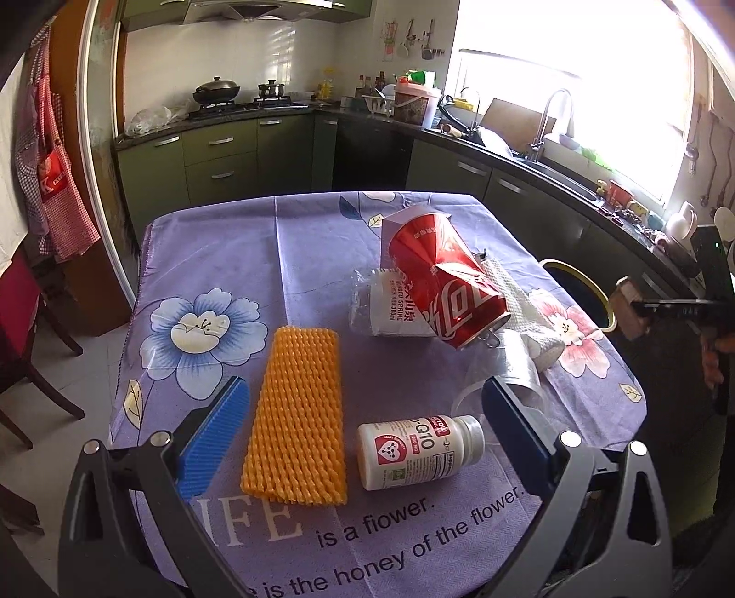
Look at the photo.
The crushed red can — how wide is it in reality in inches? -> 2.5 inches.
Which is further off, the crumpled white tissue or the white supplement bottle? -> The crumpled white tissue.
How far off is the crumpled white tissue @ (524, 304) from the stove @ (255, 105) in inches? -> 79.6 inches.
